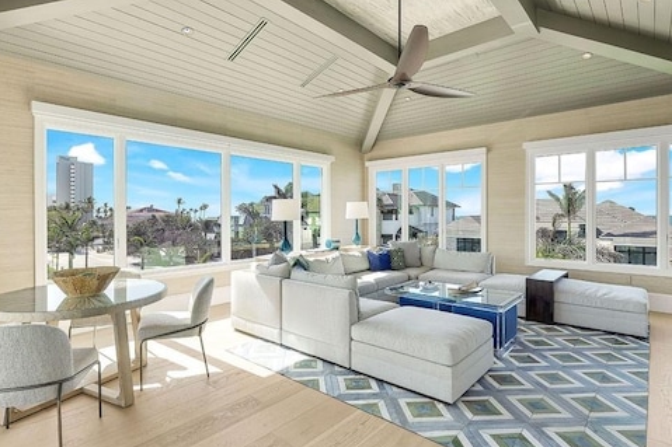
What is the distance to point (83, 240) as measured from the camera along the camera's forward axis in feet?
14.3

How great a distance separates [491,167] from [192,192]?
4.89 m

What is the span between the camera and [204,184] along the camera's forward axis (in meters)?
5.57

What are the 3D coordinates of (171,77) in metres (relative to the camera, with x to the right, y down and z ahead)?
(-2.11, -1.87, 4.76)

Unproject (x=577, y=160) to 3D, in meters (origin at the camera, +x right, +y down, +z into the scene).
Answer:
(3.64, -0.96, 5.85)

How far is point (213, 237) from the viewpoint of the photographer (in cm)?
570

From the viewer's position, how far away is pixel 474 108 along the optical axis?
6.32 meters

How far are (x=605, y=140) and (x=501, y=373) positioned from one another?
4129 mm

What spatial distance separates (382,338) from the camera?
3.00 m

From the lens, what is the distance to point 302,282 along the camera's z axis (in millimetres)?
3567

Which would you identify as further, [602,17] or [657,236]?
[657,236]

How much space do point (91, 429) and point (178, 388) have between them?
25.2 inches

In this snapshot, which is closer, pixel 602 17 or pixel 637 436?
pixel 637 436

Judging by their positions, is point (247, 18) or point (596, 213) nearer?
point (247, 18)

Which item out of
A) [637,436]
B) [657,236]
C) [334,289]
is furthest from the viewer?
[657,236]

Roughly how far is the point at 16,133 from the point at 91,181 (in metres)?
0.85

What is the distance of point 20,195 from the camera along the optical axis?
3836mm

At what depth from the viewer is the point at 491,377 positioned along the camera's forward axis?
3.16 m

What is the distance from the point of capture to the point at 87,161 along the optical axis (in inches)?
172

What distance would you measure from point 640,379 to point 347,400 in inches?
94.0

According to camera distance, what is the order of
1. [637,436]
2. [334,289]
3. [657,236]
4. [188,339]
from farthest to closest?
[657,236]
[188,339]
[334,289]
[637,436]

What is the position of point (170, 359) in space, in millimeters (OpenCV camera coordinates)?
(-1545, 1263, 3507)

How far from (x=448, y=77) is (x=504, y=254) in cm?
303
